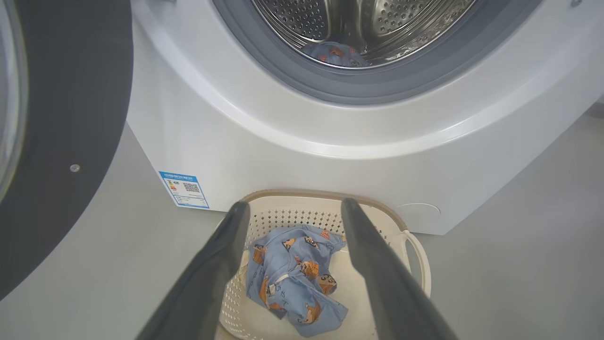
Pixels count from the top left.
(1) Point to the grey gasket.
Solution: (x=331, y=89)
